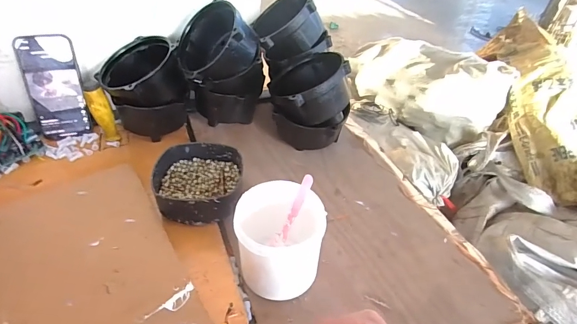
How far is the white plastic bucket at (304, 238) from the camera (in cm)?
39.6
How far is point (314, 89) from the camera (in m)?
0.548
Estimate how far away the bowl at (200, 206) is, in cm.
50.0
